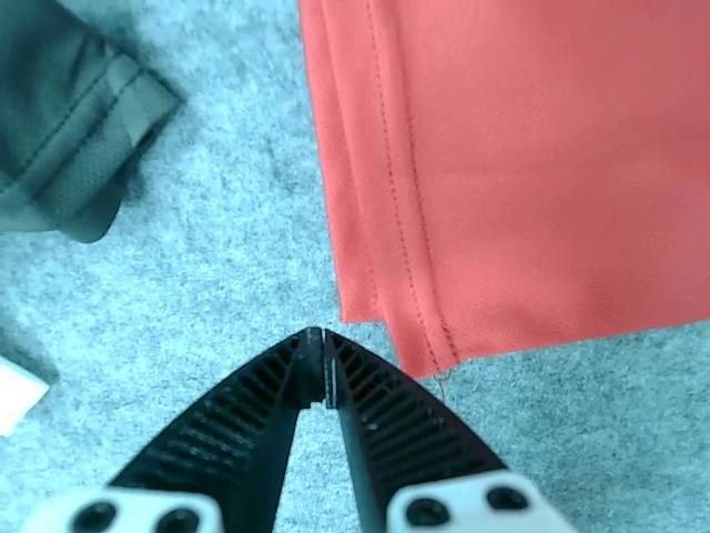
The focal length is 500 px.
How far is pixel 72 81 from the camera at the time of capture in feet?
0.408

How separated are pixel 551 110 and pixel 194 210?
109mm

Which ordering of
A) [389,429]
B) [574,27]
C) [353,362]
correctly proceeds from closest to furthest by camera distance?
[389,429], [353,362], [574,27]

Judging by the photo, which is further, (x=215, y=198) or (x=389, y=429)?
(x=215, y=198)

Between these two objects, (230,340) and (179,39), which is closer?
(179,39)

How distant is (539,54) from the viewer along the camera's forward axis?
0.139 meters

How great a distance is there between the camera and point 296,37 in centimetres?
13.8

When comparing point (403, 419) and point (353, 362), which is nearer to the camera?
point (403, 419)

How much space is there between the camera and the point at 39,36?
115 mm

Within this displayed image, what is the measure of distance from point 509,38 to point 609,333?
0.100 m

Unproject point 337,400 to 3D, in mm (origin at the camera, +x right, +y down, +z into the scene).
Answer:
(-1, 31, 113)

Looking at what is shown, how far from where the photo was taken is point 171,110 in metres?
0.145

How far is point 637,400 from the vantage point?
180 millimetres

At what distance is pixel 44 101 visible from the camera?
121mm

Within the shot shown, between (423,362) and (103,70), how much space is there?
0.126 meters

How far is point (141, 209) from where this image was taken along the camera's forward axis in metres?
0.156

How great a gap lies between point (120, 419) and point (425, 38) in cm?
16.2

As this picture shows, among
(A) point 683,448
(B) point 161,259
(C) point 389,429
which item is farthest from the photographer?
(A) point 683,448

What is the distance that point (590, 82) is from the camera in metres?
0.142

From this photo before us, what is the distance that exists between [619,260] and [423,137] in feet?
0.248

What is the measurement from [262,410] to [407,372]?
0.079 metres

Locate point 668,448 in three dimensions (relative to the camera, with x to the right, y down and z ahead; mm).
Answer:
(121, 69, 187)

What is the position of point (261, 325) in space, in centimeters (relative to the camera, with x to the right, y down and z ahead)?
(-2.7, 2.2, 17.0)
